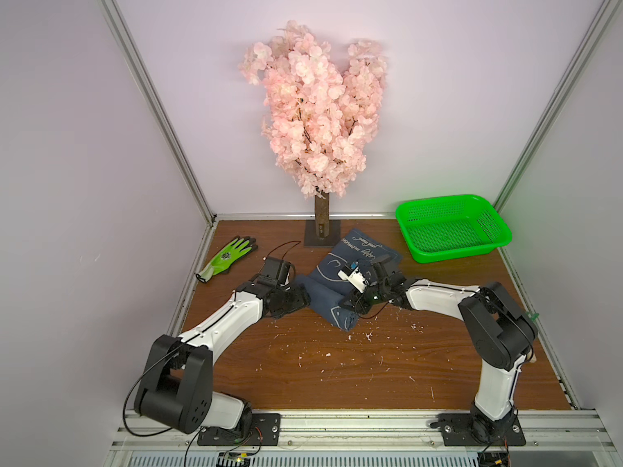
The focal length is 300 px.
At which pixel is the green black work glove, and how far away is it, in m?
(241, 246), 1.115 m
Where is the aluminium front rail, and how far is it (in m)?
(408, 432), 0.760 m
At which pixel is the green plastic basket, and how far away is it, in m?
(454, 227), 1.189 m
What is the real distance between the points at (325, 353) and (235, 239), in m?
0.555
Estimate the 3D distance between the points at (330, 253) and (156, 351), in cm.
71.3
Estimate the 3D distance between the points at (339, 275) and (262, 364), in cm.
34.1
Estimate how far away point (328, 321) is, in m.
0.913
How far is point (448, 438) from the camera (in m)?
0.734
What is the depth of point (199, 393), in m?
0.436
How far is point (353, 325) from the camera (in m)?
0.891
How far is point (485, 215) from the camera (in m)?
1.146
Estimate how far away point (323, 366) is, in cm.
85.4
